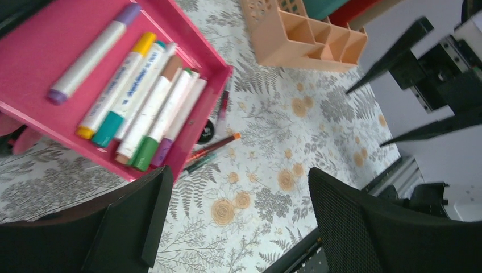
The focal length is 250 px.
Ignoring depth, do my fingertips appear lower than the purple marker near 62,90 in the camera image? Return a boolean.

True.

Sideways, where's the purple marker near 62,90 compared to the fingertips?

133 millimeters left.

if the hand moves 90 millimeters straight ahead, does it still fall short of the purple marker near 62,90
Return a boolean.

False

